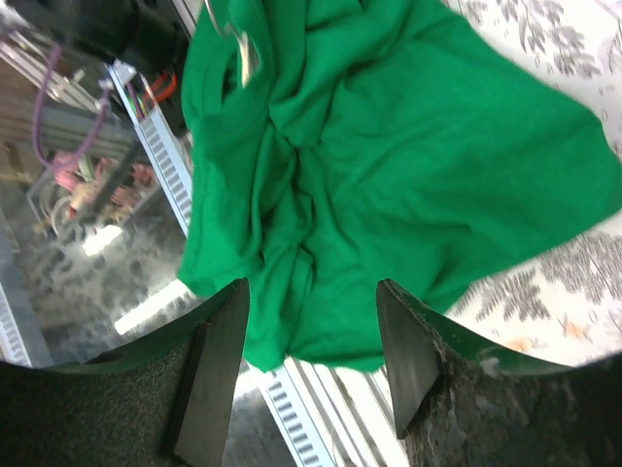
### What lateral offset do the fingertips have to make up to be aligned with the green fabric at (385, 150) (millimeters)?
It comes to 60 mm to the right.

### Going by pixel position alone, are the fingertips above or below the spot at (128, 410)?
In the camera image, the fingertips are above the spot at (128, 410).

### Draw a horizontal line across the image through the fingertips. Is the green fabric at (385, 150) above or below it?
In the image, the green fabric at (385, 150) is above the fingertips.

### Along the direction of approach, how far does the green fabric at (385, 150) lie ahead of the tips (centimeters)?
18.2 cm or so.

